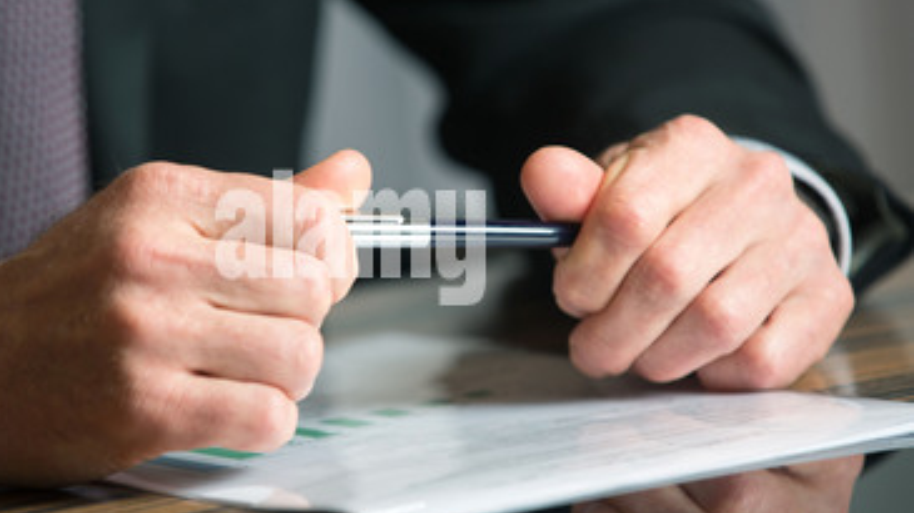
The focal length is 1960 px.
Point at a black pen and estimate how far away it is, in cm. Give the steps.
Pixel: (457, 233)
Edge pixels: (351, 231), (577, 233)
Apparent size = √((577 − 351)² + (233 − 231)²) = 226 px
Actual size ≈ 5.9 cm
Distance = focal length × actual size ÷ apparent size = 1960 × 5.9 ÷ 226 = 51.2 cm
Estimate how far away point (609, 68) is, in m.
0.77
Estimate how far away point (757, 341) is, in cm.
55.7
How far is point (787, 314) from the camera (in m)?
0.57
